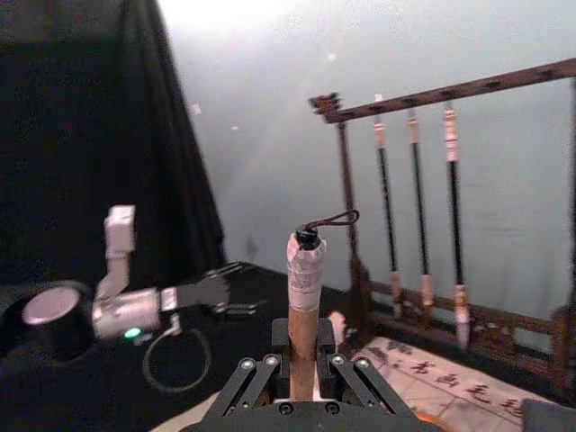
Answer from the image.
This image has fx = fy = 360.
depth order the spot at (145, 138) vs the spot at (503, 360) - farther: The spot at (145, 138).
foreground pick, the spot at (54, 315) vs the spot at (452, 288): The spot at (54, 315).
depth to the spot at (523, 317): 35.8 cm.
the spot at (250, 382) z distance from camera: 12.4 cm.
